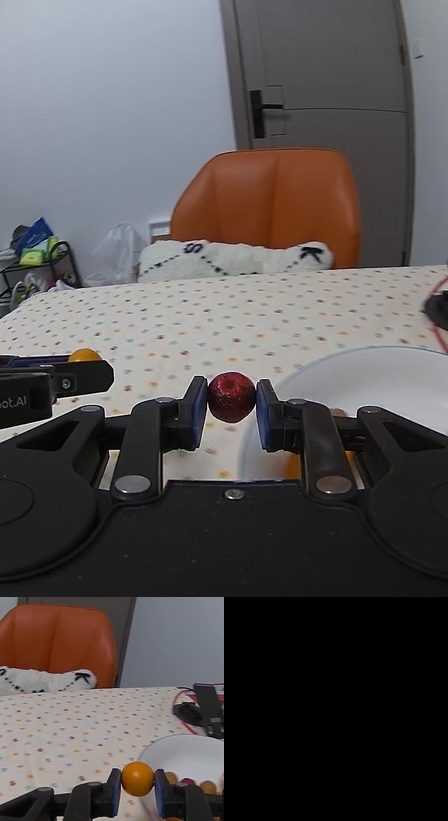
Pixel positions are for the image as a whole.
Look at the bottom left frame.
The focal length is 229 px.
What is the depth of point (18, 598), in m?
1.189
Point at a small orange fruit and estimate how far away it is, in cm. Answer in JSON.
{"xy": [137, 783], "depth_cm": 14.7}
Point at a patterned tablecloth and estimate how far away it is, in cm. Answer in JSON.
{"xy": [19, 736], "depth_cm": 31.2}
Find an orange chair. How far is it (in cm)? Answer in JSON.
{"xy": [49, 644], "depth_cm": 71.4}
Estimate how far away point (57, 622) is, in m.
0.701
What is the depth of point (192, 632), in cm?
116.7
